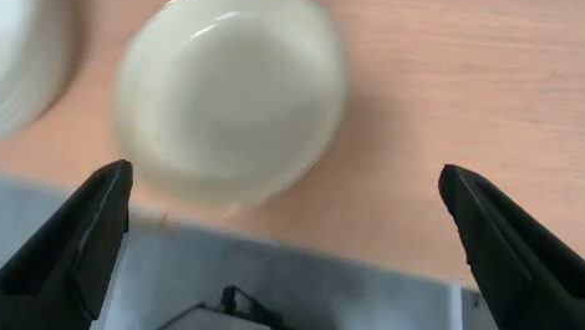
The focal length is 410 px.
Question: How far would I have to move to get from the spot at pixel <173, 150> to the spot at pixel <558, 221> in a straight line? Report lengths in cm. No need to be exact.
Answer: 21 cm

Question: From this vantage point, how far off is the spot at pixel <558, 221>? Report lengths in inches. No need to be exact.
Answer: 8 in

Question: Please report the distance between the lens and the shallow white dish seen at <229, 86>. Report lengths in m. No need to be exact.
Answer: 0.26 m

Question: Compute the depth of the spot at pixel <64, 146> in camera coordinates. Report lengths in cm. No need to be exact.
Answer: 26 cm

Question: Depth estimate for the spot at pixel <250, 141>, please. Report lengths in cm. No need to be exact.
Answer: 24 cm

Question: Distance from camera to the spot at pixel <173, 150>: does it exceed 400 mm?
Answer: No

